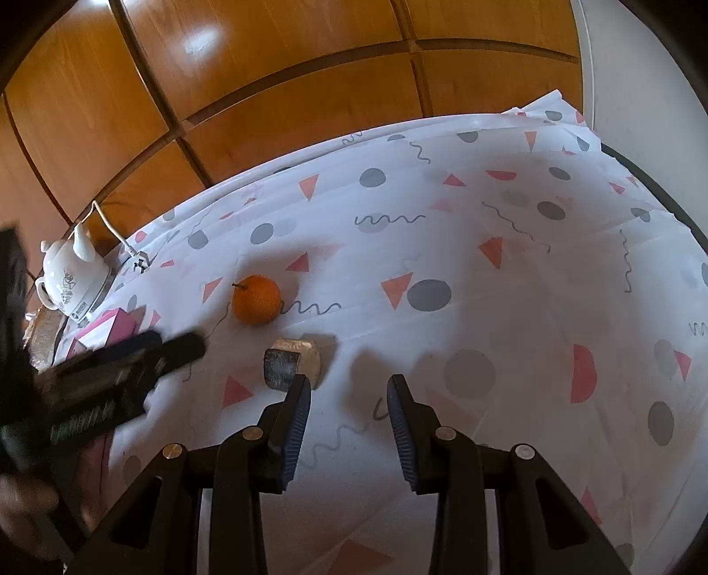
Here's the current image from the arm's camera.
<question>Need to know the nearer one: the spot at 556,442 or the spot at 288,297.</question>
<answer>The spot at 556,442 sits closer.</answer>
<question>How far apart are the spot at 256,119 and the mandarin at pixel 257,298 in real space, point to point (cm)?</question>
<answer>Roughly 32.7 cm in a straight line.</answer>
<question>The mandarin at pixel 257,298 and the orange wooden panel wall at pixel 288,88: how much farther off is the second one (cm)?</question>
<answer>The gap is 10.8 cm.</answer>
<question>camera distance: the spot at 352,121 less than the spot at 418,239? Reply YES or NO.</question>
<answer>NO</answer>
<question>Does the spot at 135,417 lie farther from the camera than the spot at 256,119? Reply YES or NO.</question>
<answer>NO</answer>
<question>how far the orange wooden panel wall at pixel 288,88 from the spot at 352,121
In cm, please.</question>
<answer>Best guess: 11.4 cm.</answer>
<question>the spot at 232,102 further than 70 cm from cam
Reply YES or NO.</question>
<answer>NO</answer>
